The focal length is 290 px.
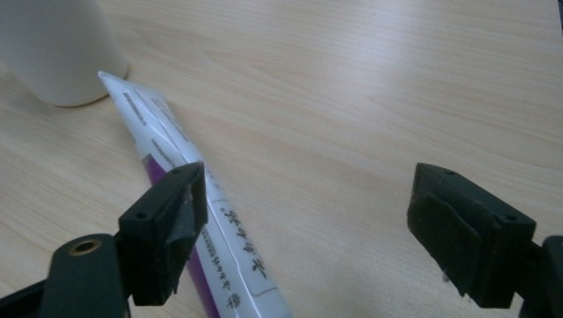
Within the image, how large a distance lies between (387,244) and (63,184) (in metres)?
0.193

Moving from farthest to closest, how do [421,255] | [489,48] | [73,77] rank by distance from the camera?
1. [489,48]
2. [73,77]
3. [421,255]

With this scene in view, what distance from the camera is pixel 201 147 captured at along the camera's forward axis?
7.48 inches

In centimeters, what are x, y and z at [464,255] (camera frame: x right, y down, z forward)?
(4.5, 2.4, 7.1)

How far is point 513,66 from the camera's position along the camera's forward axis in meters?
0.230

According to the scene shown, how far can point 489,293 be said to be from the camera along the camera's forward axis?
0.066m

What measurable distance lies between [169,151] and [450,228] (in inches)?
5.08

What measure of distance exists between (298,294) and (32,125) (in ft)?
0.716

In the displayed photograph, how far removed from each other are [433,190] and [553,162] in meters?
0.156

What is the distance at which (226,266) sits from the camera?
0.116 m

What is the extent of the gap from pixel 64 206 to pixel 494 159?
0.262 metres

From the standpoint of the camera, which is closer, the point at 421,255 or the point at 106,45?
the point at 421,255

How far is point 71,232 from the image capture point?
158 mm

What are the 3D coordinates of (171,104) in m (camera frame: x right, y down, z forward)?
(-0.081, -0.041, 0.215)

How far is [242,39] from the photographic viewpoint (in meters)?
0.261

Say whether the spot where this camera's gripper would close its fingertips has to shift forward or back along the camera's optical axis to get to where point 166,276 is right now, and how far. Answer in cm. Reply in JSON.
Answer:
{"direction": "back", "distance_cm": 4.3}

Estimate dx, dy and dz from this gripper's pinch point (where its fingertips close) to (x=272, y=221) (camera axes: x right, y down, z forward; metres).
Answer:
(-0.013, 0.028, 0.047)

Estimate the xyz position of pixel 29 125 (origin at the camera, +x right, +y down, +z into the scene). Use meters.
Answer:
(-0.181, -0.024, 0.206)

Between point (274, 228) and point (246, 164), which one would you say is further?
point (246, 164)

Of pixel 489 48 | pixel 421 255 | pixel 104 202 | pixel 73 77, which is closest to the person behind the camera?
pixel 421 255

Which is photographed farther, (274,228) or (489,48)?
(489,48)

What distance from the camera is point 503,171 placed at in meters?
0.174

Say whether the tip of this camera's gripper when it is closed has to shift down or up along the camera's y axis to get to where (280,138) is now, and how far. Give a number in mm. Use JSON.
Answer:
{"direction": "up", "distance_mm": 20}

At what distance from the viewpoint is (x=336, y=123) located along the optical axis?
0.199 metres

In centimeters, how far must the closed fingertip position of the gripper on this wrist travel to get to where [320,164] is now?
6.9

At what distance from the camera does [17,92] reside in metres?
0.228

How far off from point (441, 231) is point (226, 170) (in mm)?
128
